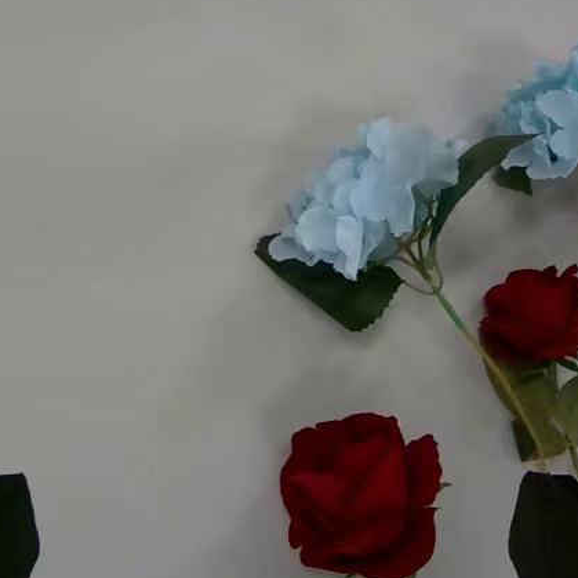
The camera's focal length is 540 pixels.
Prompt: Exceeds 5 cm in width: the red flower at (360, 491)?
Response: Yep

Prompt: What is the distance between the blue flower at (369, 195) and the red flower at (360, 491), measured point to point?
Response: Around 15.6 cm

